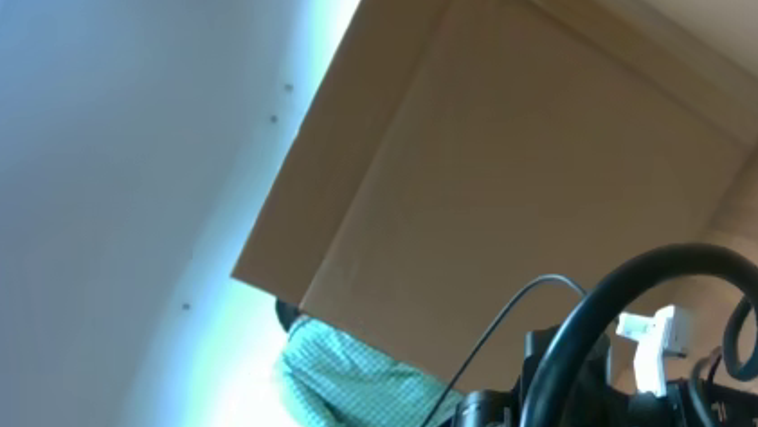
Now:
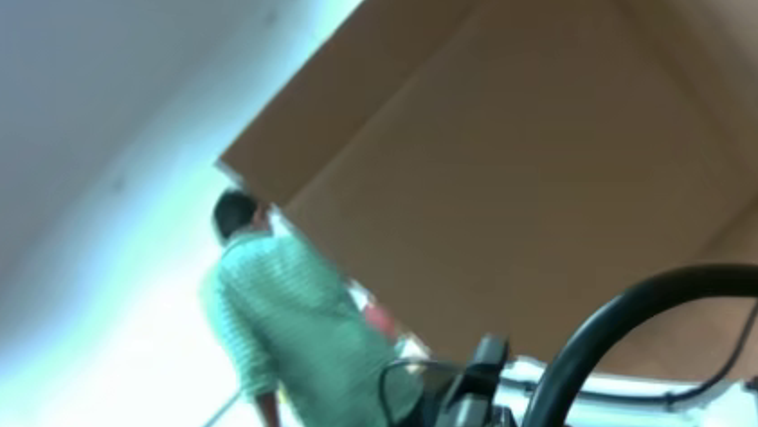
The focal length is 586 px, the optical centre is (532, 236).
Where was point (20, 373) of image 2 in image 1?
out of view
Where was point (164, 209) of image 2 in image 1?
[228, 317]
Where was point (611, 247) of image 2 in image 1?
[612, 251]
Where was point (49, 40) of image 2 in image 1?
[93, 197]
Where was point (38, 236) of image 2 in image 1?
[130, 371]
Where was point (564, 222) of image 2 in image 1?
[559, 240]
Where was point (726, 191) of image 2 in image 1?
[711, 165]
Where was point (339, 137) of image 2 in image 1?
[329, 222]
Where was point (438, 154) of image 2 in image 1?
[422, 210]
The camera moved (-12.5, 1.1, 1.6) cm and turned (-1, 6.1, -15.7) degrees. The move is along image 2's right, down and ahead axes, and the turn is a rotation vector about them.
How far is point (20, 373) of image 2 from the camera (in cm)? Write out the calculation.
In image 1: out of view, so can't triangulate
Depth ≈ 236.7 cm
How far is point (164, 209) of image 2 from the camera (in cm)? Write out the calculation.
In image 1: (228, 317)
Lens distortion: small
With the camera's turn undone = (228, 317) rotated by (1, -6.1, 15.7) degrees = (135, 212)
Parallax in x = 135 - 164 = -29 px
Pixels from centre = 135 - 532 = -397 px
Depth = (focal length * move right - pixels from centre * move ahead) / parallax = (586 * (-12.5) - (-397) * 1.6) / (-29) = (-7325 - (-635.2)) / (-29) = -6689.8 / (-29) = 230.7 cm
